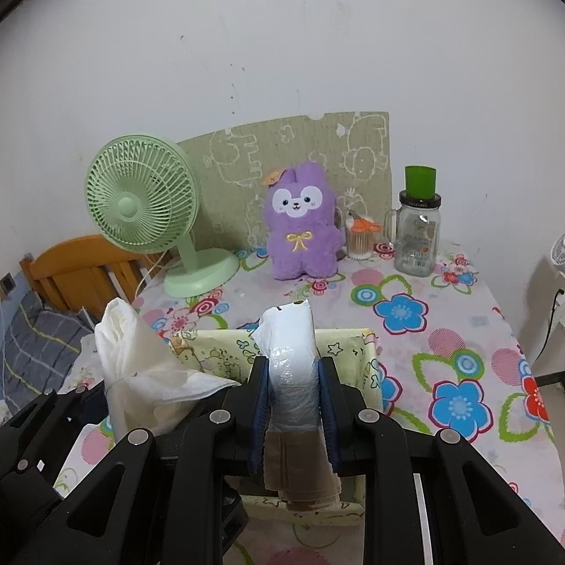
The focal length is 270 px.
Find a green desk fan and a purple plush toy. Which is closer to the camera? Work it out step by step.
Green desk fan: at (141, 187), depth ≈ 33.2 cm
Purple plush toy: at (305, 240), depth ≈ 45.2 cm
Comparison: 33.2 < 45.2
Closer: green desk fan
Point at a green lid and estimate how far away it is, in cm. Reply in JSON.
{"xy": [421, 177], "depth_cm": 35.1}
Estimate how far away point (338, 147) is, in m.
0.463
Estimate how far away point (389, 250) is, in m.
0.532
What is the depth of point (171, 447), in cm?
6.7
